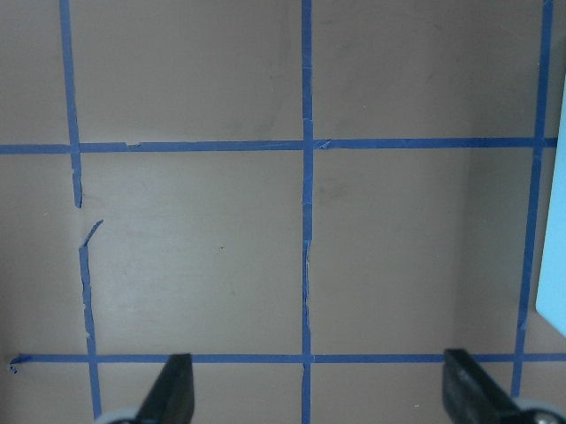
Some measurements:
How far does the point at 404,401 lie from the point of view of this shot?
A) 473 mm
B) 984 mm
A)
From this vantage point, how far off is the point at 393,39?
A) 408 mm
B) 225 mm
A)
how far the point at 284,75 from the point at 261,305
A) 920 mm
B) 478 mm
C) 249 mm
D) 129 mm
C)
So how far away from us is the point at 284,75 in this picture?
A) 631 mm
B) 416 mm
B)
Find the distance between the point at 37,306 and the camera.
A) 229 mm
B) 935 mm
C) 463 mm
C)
